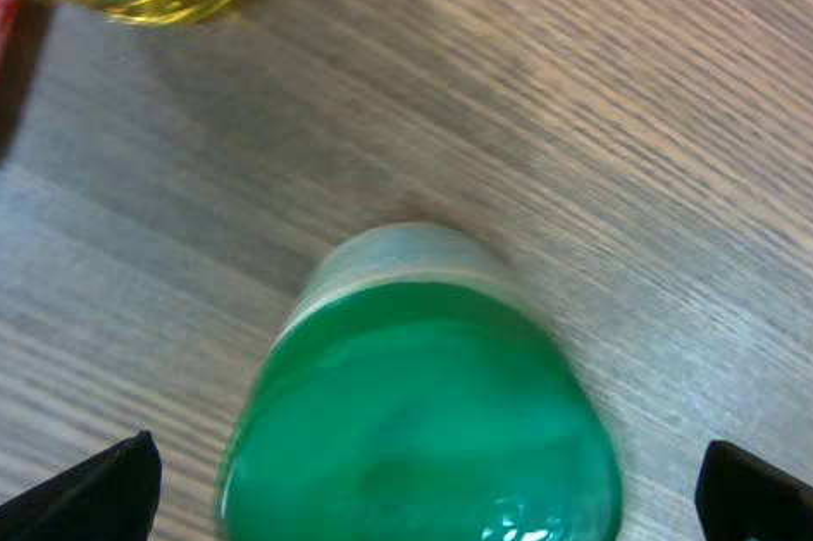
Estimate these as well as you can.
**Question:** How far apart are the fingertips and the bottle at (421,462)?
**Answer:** 13 millimeters.

